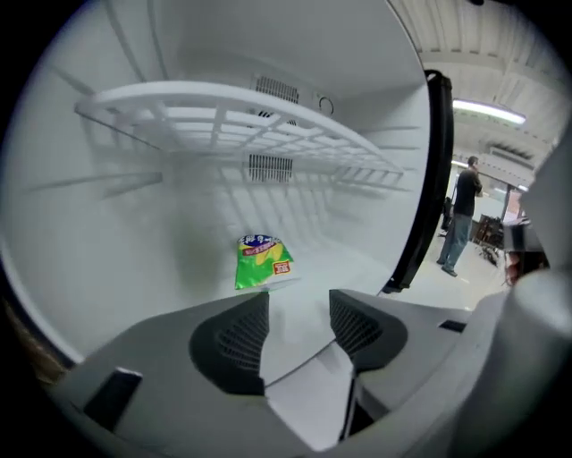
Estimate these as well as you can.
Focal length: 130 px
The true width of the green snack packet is 8.5 cm.
